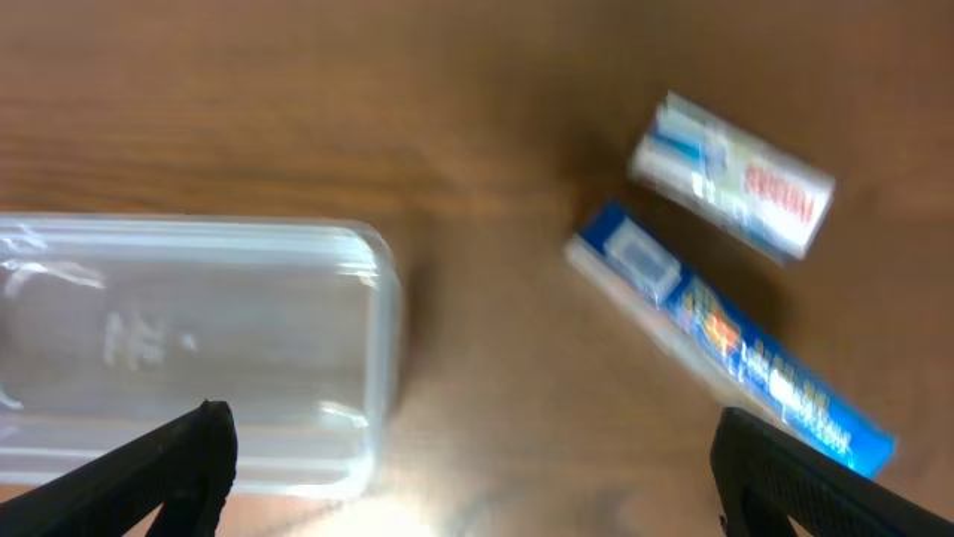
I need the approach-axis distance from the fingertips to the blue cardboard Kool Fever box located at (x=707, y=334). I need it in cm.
11.8
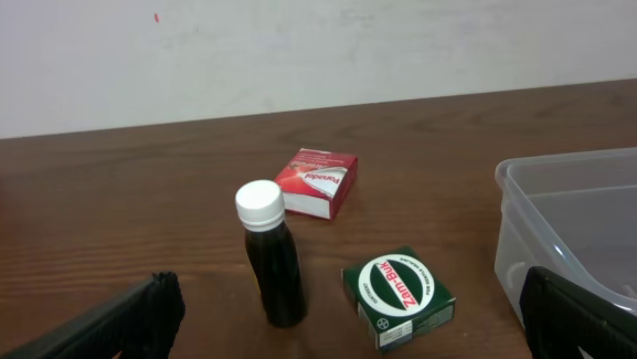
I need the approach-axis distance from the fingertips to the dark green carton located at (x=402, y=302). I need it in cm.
11.1
